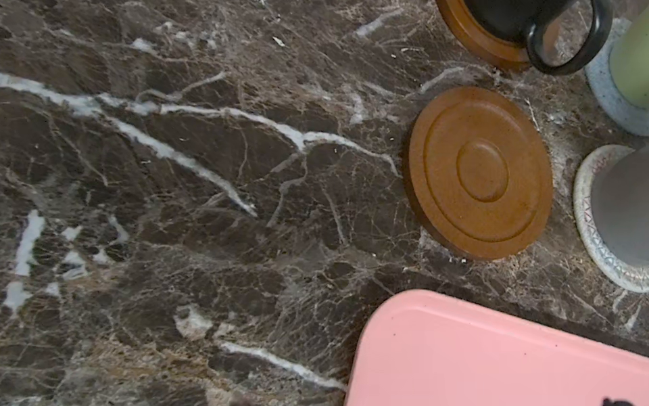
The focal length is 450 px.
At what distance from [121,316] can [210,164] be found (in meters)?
0.08

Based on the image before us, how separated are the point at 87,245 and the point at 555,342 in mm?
258

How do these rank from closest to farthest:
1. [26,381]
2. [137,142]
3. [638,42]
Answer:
[26,381]
[137,142]
[638,42]

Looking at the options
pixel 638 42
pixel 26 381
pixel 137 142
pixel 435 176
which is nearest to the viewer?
pixel 26 381

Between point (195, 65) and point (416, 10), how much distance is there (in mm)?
149

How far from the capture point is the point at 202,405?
0.23m

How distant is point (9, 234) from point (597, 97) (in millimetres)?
374

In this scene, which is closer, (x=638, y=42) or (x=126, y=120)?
(x=126, y=120)

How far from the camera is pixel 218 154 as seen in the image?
0.26 metres

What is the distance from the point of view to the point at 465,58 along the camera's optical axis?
1.010ft

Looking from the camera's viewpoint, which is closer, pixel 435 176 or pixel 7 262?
pixel 7 262

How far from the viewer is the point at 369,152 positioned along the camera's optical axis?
0.27 m

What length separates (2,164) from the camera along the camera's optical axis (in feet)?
0.77

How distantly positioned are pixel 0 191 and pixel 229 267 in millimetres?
98

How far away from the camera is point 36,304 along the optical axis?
0.741 ft

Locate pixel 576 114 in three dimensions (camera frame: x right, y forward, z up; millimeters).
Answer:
(198, 323, 66)

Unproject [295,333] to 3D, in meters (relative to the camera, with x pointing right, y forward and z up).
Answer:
(-0.011, 0.243, -0.061)

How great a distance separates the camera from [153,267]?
9.36 inches

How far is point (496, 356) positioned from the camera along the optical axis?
26.1 cm

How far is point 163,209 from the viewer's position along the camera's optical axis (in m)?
0.24

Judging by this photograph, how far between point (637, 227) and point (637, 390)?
105mm

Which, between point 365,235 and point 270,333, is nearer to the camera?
point 270,333

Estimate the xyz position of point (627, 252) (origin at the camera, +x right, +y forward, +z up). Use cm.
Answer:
(21.2, 28.4, -3.4)
